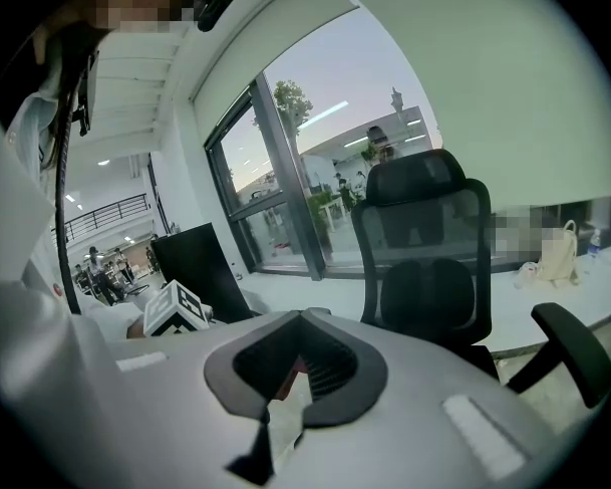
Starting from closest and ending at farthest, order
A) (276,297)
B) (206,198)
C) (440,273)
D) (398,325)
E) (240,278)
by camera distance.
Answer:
(440,273)
(398,325)
(276,297)
(206,198)
(240,278)

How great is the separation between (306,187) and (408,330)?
37.94 inches

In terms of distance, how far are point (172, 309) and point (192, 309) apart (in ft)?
0.116

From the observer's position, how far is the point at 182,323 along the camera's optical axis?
0.462 ft

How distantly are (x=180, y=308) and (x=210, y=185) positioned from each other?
1684mm

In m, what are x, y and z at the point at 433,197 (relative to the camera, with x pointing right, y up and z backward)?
(0.450, 0.160, -0.423)

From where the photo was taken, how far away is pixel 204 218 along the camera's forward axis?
134.9cm

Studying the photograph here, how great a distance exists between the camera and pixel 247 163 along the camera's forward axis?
1154mm

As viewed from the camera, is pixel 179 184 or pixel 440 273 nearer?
pixel 440 273

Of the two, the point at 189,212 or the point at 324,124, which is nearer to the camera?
the point at 324,124

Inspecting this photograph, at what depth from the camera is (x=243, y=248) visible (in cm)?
167.2

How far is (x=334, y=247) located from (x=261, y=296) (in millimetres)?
717

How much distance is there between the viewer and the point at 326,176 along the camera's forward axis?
34.70 inches

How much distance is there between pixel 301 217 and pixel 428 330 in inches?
35.34

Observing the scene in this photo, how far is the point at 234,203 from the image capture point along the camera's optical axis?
1465mm

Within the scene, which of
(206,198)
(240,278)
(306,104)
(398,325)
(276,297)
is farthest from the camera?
(240,278)

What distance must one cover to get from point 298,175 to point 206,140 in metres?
1.168

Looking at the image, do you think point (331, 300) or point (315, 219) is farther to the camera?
point (315, 219)

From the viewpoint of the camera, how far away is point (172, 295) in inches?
5.91

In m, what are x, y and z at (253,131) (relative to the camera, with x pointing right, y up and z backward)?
(-0.411, 0.884, -0.976)

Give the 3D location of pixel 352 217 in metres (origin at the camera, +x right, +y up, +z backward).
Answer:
(0.201, 0.115, -0.623)

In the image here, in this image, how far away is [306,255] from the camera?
43.29 inches

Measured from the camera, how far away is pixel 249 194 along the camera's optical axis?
1.304 m
